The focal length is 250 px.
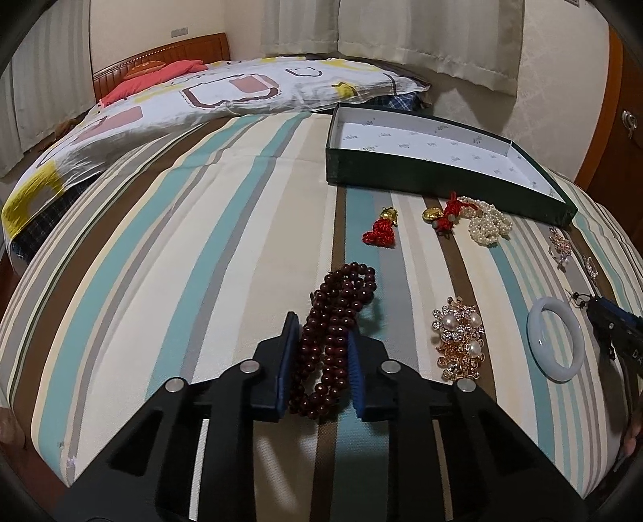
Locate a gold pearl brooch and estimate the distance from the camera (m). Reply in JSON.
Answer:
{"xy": [458, 341], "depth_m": 0.111}

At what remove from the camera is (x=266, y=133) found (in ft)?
1.032

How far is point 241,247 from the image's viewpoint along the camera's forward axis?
0.543 feet

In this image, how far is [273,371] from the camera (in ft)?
0.254

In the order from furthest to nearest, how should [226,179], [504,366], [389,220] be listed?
[226,179]
[389,220]
[504,366]

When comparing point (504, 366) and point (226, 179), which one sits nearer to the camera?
point (504, 366)

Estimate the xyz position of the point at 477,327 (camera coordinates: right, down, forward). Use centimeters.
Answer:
(8.8, 3.9, 11.6)

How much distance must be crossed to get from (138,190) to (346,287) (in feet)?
0.881

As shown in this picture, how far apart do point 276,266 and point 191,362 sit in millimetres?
79

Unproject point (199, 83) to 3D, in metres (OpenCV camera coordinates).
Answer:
(-0.366, -0.530, 0.539)

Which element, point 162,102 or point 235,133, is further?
point 162,102

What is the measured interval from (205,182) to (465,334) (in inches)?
10.02

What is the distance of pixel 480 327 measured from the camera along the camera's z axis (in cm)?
11.7

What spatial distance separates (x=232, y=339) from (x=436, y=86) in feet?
3.719

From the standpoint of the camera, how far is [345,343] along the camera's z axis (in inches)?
4.14

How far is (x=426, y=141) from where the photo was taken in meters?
0.324

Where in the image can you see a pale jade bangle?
[556,341]

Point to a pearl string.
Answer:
[488,224]

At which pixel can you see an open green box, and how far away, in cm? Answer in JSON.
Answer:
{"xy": [442, 176], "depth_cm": 19.9}

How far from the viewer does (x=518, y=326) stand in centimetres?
12.5

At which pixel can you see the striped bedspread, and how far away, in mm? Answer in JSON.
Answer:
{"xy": [225, 249], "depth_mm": 164}

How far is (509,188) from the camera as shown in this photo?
0.623ft

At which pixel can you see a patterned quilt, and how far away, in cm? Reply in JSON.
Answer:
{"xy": [200, 100], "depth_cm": 45.6}
